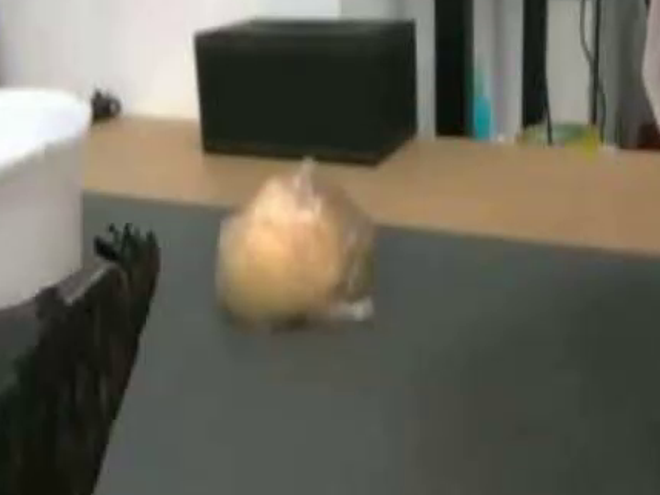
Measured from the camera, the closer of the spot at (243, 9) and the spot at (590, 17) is the spot at (243, 9).
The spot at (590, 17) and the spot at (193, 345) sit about 1.545 m from each other.
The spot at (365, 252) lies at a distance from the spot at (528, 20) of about 1.036 m.
